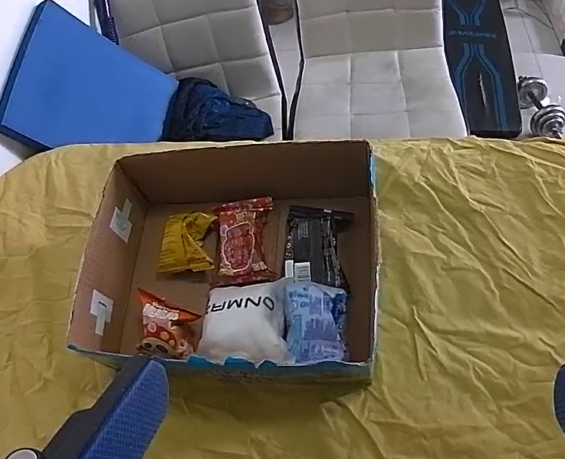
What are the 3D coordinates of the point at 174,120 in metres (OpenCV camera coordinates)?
(-0.266, -0.261, 1.096)

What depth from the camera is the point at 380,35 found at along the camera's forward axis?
3.876 ft

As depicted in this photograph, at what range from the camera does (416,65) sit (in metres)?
1.166

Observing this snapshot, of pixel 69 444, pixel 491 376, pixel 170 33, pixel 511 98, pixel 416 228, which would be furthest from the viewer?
pixel 511 98

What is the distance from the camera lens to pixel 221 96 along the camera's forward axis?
1.147m

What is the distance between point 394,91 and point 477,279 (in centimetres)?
73.5

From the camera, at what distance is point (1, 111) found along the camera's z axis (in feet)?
2.411

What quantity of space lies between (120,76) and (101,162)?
12.70 inches

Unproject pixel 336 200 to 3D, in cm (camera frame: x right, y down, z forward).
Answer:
(7.0, -3.8, 60.3)

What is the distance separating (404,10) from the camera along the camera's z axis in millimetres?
1111

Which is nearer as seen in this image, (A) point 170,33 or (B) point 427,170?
(B) point 427,170

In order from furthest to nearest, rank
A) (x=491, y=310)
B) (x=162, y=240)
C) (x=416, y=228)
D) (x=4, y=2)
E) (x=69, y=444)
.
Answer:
(x=4, y=2)
(x=162, y=240)
(x=416, y=228)
(x=491, y=310)
(x=69, y=444)

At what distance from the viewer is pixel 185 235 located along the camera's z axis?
570 mm

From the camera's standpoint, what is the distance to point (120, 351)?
0.568 m

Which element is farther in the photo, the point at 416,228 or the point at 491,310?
the point at 416,228

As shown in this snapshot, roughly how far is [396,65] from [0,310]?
1.084 metres

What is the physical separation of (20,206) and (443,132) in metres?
0.895

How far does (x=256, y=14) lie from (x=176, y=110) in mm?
300

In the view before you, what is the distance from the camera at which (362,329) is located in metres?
0.516

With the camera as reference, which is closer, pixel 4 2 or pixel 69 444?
pixel 69 444

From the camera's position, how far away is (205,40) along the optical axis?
1090 millimetres

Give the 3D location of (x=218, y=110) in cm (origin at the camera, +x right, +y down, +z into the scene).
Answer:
(-16.2, -28.9, 111.8)

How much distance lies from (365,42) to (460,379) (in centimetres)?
100.3
